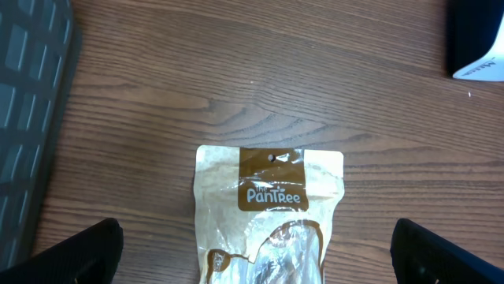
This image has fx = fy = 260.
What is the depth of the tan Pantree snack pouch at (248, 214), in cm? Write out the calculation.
Physical size ≈ 14.1 cm
Edges: (195, 214), (332, 214)
Size in the image = 332 − 195 = 137 px
Distance = focal length × physical size ÷ size in the image = 260 × 14.1 ÷ 137 = 26.8 cm
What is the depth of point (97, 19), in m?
0.254
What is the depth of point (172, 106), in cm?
26.1
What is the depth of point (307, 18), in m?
0.287
